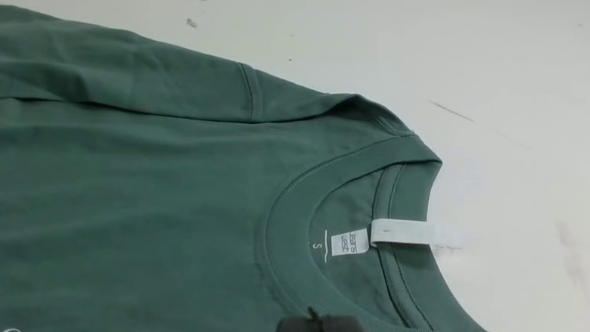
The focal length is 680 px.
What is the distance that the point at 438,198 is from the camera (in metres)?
0.395

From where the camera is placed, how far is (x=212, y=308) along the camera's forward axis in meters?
0.317

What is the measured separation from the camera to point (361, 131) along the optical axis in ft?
1.461

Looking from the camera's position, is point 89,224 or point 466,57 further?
point 466,57

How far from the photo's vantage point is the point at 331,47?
0.565 meters

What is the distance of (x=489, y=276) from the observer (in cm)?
34.1

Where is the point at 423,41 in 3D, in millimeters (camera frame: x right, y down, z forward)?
(108, -105, 584)

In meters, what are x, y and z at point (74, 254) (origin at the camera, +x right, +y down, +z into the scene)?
(-0.111, 0.045, 0.345)

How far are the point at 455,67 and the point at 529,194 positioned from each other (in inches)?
6.72

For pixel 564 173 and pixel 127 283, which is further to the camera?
pixel 564 173

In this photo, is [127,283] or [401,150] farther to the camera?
[401,150]

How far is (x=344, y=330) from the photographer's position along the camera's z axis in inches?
4.24

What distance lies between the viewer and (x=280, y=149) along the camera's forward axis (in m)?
0.427

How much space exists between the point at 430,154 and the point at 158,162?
16.5 centimetres

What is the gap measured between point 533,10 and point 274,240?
41.9cm

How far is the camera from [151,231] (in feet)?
1.183

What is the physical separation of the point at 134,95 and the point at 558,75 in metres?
0.321

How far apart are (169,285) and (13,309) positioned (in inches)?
2.79

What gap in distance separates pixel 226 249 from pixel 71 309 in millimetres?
80

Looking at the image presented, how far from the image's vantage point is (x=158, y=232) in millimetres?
361

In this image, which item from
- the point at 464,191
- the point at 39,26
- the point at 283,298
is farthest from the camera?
the point at 39,26

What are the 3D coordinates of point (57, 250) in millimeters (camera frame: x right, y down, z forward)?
(-120, 43, 348)

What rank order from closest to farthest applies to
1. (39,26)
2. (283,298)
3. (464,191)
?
(283,298) < (464,191) < (39,26)
